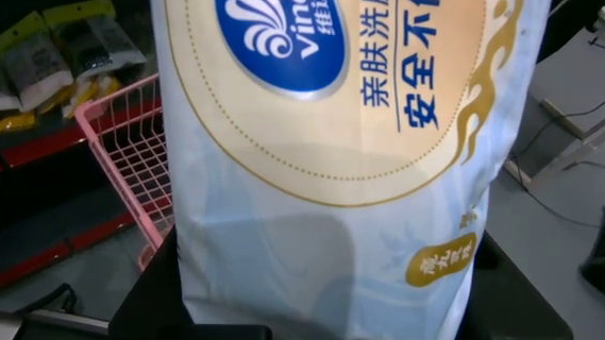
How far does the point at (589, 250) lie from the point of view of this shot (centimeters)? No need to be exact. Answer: 162 cm, roughly.
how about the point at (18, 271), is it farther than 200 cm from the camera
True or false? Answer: false
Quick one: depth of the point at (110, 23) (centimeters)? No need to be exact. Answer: About 82 cm.
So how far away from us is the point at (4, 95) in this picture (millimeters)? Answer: Its depth is about 717 mm.
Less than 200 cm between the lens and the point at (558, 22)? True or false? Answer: true
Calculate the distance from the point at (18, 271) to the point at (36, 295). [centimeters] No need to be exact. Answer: approx 9 cm
